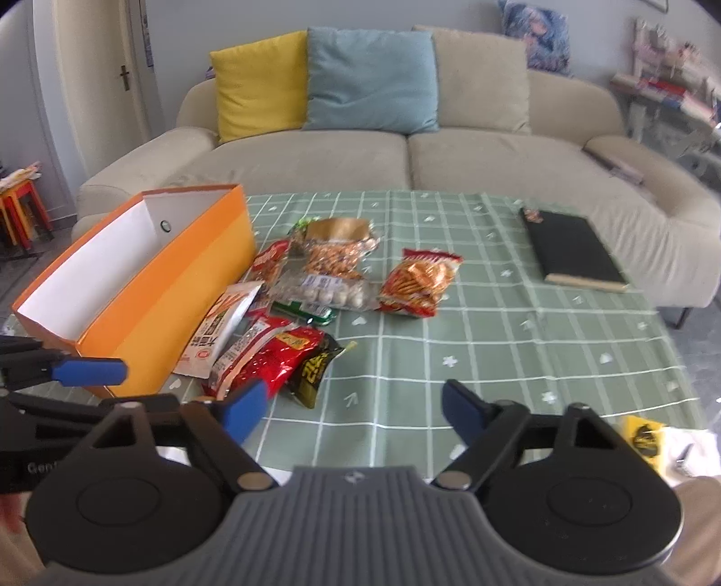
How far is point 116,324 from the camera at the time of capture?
24.6 centimetres

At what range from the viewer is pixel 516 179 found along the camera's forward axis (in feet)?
2.169

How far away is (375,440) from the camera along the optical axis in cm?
26.3

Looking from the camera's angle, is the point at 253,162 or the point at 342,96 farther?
the point at 342,96

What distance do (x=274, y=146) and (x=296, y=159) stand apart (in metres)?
0.180

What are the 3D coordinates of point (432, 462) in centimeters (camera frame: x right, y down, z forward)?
(6.2, 12.7, 24.4)

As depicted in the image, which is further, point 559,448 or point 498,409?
point 498,409

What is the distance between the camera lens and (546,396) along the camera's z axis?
10.89 inches

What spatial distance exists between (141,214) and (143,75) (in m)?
2.812

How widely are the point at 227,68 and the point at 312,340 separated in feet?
3.963

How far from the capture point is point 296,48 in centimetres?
91.6

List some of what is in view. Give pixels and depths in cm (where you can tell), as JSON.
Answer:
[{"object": "clear nut bag", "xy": [334, 257]}, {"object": "green checked tablecloth", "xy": [496, 352], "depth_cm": 32.4}, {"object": "black notebook", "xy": [572, 253], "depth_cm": 42.7}, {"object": "red stick-snack bag", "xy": [419, 282], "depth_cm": 34.4}, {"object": "big red pack", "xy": [271, 361], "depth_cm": 28.5}, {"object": "empty orange box", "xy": [180, 280], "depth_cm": 32.8}]

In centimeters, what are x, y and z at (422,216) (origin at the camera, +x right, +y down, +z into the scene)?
(11.4, -14.6, 54.5)

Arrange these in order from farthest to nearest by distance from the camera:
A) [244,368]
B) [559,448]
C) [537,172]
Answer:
[537,172], [244,368], [559,448]

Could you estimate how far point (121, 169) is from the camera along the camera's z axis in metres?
0.822

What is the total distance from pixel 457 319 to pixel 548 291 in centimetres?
14.3

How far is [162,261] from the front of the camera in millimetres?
297

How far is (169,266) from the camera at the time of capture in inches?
12.12
